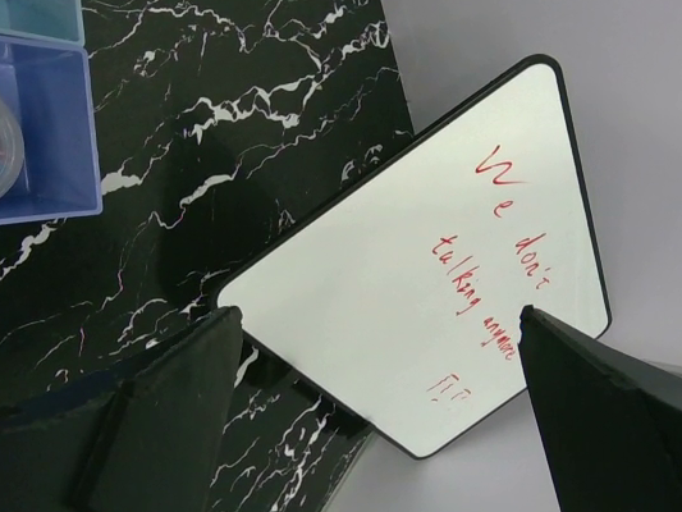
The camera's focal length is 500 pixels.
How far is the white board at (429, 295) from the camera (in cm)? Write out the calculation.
True span: about 29.1 cm
Edges: (314, 382), (581, 181)
Span in the image = sqrt((581 - 314)^2 + (382 - 181)^2) = 334 px
Distance from the camera = focal length * true span / span in the image = 500 * 29.1 / 334 = 43.6 cm
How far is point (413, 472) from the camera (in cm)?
62.3
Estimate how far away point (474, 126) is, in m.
0.348
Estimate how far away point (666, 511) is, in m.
0.070
